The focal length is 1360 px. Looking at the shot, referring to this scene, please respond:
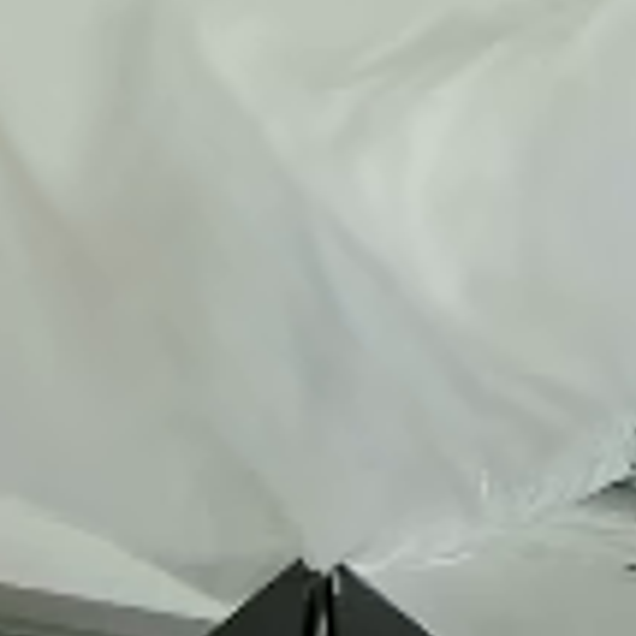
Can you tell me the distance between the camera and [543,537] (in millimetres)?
388

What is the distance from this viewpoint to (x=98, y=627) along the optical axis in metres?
0.397

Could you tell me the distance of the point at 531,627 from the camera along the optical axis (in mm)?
400

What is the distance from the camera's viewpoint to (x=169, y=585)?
1.276 feet

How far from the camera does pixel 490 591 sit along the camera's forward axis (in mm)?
395

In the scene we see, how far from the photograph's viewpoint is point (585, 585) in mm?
395
